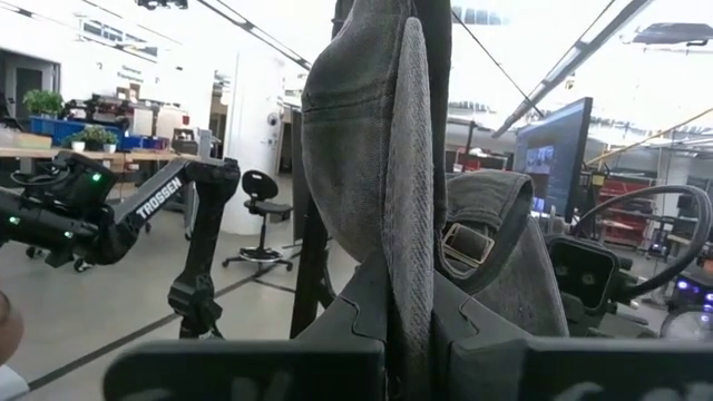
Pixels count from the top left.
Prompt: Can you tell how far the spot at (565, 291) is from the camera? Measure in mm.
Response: 264 mm

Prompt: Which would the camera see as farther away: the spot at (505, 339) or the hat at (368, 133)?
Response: The hat at (368, 133)

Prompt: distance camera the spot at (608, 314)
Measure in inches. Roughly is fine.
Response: 9 in

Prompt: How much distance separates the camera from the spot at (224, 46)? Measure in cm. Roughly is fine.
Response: 415 cm

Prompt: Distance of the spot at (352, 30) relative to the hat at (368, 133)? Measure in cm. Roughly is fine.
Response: 4 cm

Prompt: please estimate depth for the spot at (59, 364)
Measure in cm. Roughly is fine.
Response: 182 cm

